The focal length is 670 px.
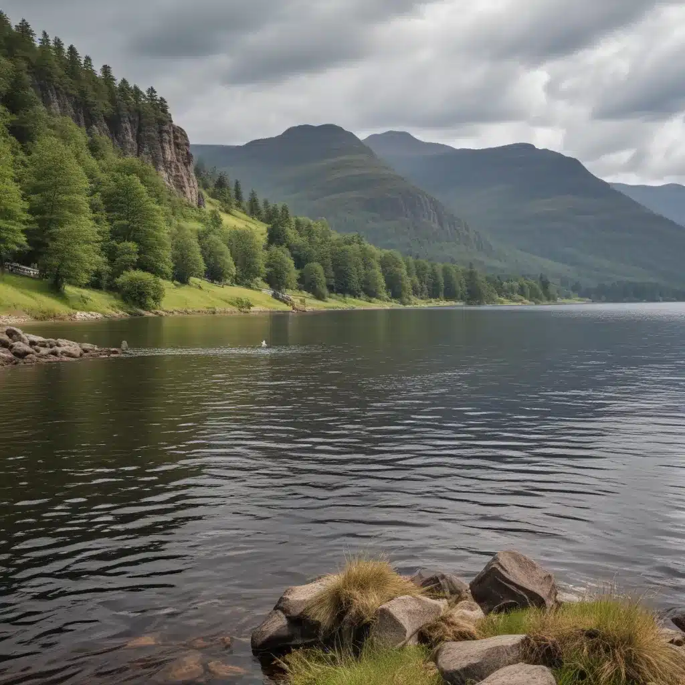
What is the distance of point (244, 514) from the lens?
2108 cm

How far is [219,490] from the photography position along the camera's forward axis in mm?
23766

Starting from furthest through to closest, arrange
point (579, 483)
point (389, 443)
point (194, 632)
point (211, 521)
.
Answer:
point (389, 443)
point (579, 483)
point (211, 521)
point (194, 632)

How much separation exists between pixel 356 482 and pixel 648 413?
23.7 meters

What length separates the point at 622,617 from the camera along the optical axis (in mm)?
11156

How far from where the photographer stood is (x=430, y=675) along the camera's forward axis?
1102cm

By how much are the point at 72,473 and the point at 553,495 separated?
58.2ft

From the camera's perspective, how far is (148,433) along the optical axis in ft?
108

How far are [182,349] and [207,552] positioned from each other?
60.0 meters

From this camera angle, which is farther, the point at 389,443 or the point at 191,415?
the point at 191,415

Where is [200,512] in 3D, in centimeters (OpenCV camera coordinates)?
(-449, 538, 2120)

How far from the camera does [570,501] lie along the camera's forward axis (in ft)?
75.0

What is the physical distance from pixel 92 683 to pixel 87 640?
1.63 meters

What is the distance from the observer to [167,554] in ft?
58.0

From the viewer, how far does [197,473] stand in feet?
84.8

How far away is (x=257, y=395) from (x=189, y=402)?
17.8 feet

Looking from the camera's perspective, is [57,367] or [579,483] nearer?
[579,483]

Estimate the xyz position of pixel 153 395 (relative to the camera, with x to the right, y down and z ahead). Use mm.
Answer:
(-12681, 3524, 45062)

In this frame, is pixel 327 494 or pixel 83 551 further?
pixel 327 494

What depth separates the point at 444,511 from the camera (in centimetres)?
2159

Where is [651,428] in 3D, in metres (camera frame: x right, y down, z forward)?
(16.46, 4.58, 35.81)

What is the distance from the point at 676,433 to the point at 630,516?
15499mm

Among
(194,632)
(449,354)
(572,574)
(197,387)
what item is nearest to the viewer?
(194,632)
